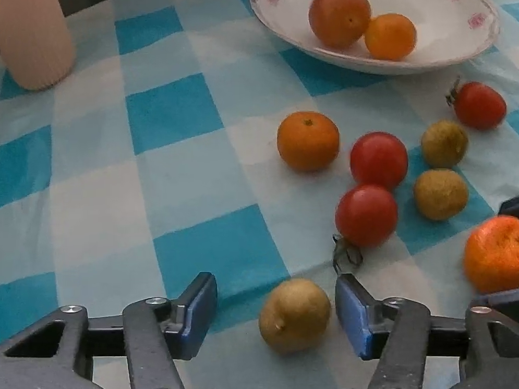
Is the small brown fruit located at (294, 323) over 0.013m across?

yes

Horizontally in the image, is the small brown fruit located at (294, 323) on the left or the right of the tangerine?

left

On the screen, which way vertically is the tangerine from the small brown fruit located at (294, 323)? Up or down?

up

